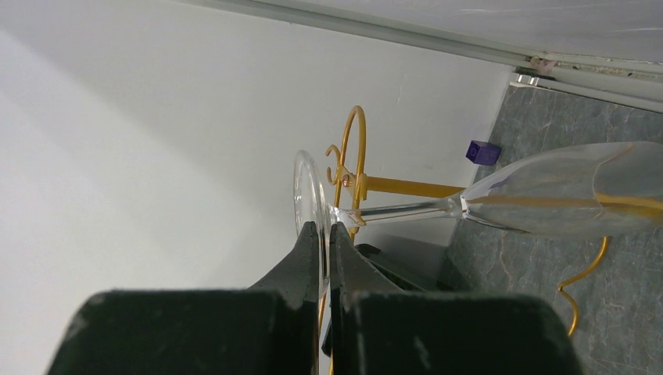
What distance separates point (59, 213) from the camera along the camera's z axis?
59.8 centimetres

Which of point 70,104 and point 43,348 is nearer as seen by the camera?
point 70,104

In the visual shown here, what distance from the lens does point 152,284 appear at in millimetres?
686

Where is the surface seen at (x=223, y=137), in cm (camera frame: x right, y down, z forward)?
(-18.1, -8.7, 57.9)

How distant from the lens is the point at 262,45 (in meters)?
0.525

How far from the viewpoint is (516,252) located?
51.9 centimetres

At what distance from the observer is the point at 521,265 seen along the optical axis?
505mm

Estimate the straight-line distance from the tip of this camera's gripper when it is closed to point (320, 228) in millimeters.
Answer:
20

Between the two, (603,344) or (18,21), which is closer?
(603,344)

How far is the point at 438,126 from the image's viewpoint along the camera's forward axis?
0.616 meters

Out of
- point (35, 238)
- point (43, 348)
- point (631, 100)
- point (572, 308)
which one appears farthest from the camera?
point (43, 348)

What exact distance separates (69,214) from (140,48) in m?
0.328

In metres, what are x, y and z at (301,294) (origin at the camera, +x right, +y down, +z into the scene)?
(-0.006, 0.022, 0.072)

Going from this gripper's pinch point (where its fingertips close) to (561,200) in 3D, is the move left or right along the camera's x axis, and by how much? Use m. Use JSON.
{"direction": "right", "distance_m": 0.120}

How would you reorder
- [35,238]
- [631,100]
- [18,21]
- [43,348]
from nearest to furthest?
[631,100], [18,21], [35,238], [43,348]

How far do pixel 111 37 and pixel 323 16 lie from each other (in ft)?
1.028

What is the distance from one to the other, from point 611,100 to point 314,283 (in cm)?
47.7

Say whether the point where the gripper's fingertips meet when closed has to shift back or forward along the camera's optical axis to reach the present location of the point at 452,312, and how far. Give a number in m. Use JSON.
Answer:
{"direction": "back", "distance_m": 0.117}

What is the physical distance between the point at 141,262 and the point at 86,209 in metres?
0.140

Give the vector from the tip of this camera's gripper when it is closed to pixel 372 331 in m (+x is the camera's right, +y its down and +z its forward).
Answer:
(0.006, -0.003, -0.118)

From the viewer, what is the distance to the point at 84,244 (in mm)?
629

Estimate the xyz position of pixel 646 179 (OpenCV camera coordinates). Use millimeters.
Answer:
(167, -5, 177)

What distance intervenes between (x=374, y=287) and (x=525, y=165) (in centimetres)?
14.1

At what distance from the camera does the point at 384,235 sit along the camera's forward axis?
2.290 feet

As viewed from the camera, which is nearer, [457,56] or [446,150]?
[457,56]

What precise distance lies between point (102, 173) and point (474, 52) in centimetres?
66.0

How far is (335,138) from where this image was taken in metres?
0.602
